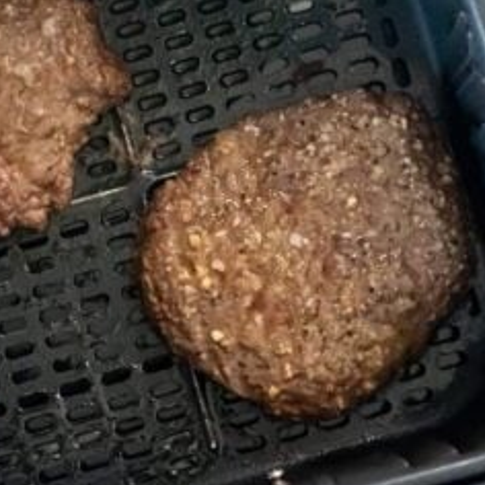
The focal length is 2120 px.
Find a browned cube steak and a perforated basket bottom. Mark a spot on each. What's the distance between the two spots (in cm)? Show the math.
Browned cube steak: pixel (311, 251), depth: about 67.6 cm
Perforated basket bottom: pixel (62, 303), depth: about 70.8 cm
Offset in the image plane: about 8.2 cm
Depth offset = 70.8 - 67.6 = 3.2 cm
Total distance = sqrt(offset in the image plane^2 + depth offset^2) = sqrt(8.2^2 + 3.2^2) = 8.8 cm
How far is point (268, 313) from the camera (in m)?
0.674
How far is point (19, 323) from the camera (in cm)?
70.8
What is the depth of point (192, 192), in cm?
68.4
